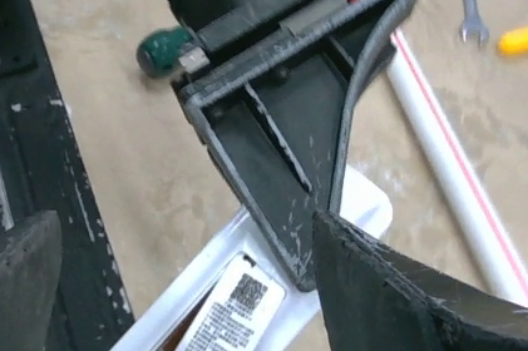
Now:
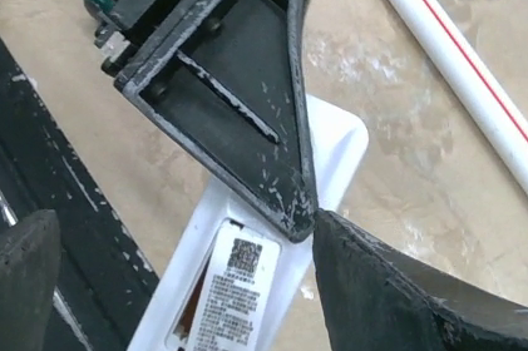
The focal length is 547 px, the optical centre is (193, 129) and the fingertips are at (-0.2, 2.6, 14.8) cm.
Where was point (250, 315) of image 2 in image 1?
[238, 350]
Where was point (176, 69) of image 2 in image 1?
[236, 102]
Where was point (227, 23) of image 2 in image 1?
[292, 76]
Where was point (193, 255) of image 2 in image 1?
[199, 279]
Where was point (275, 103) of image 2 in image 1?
[316, 157]
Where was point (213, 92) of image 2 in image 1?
[265, 130]
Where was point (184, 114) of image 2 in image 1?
[232, 144]
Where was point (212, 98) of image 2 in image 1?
[261, 137]
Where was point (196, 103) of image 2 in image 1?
[245, 137]
